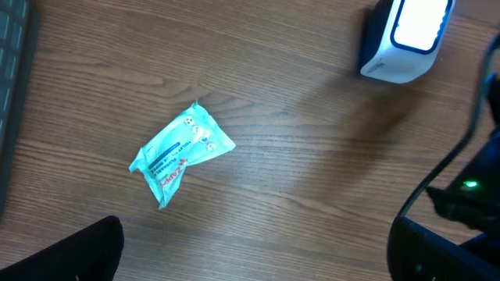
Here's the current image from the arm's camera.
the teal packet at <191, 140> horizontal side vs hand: left
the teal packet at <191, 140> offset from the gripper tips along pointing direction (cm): 22
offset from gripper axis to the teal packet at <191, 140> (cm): 8 left, 7 down
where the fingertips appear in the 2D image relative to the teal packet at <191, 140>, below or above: below
